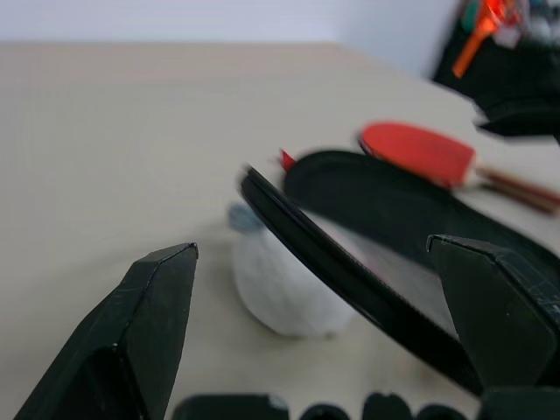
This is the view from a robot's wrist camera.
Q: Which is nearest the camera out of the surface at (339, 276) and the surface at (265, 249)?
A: the surface at (339, 276)
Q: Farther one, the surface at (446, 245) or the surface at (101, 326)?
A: the surface at (446, 245)
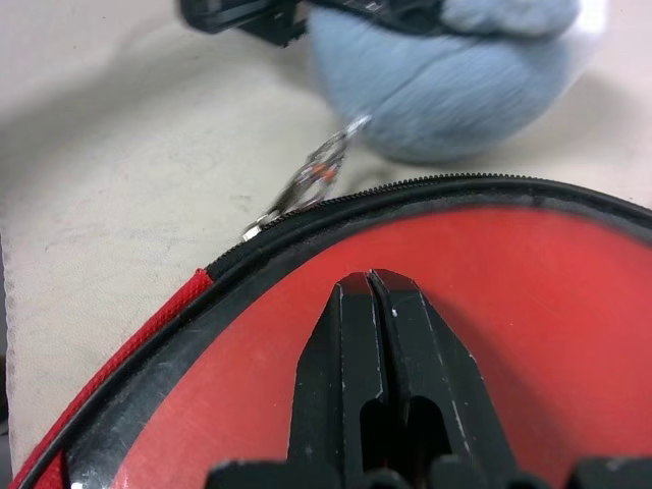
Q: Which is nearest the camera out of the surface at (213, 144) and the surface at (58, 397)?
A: the surface at (58, 397)
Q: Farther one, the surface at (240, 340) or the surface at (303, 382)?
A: the surface at (240, 340)
